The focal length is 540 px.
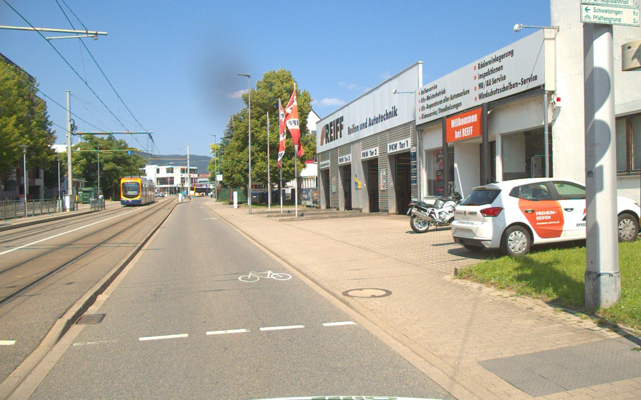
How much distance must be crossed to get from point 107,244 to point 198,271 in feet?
21.5

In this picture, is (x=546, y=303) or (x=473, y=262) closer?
(x=546, y=303)

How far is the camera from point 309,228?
21.3 meters

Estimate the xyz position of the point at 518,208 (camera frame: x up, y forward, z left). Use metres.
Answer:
(-0.22, 10.46, -3.74)

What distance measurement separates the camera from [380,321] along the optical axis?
6.46m

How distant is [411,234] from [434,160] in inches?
360

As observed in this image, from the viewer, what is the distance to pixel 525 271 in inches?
321

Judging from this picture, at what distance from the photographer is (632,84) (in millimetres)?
12930

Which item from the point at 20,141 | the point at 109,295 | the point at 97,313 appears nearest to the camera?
the point at 97,313

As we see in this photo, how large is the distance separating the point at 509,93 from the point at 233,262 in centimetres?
1046

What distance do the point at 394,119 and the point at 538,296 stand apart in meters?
21.0

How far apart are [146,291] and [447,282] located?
4902 mm

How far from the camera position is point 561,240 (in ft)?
33.4

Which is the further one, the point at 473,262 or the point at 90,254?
the point at 90,254

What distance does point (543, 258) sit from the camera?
8.93 meters

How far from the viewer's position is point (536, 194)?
10.8 m

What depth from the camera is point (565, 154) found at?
15123mm

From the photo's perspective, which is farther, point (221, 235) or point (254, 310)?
point (221, 235)

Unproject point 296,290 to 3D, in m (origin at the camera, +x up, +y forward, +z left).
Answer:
(-1.44, 8.63, 0.47)

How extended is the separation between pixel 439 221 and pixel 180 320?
11390mm

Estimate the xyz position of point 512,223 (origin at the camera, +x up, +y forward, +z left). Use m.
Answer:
(-0.50, 10.66, -3.71)

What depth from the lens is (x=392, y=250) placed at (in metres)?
12.9

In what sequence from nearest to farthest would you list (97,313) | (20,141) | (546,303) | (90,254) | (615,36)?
(615,36), (546,303), (97,313), (90,254), (20,141)
